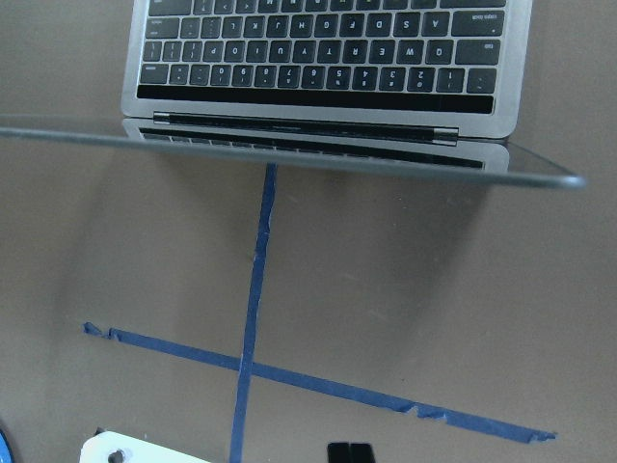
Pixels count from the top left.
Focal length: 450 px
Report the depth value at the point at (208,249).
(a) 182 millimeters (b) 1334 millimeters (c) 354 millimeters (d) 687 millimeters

c

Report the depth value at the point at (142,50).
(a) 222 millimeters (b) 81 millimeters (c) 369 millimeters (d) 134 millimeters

c

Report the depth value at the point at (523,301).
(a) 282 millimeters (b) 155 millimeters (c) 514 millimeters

a

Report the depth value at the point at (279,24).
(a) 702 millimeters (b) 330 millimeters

b

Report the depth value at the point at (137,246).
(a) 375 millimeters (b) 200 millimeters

a

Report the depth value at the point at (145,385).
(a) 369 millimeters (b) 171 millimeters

a

